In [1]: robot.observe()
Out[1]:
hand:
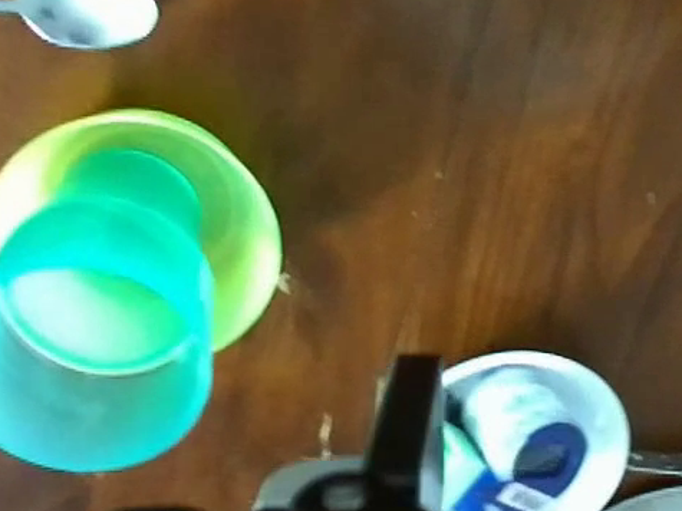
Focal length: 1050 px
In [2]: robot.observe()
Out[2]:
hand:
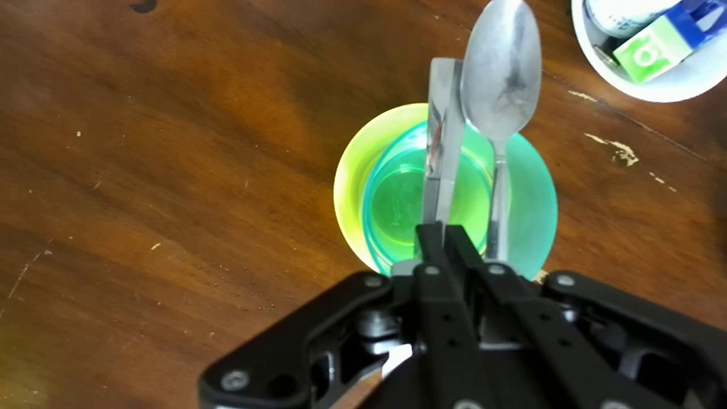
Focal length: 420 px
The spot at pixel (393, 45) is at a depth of 32 centimeters.
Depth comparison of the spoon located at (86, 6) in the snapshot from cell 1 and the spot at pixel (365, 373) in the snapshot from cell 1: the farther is the spot at pixel (365, 373) in the snapshot from cell 1.
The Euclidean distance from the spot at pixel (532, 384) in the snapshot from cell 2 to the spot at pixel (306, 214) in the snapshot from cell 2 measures 25 centimeters.
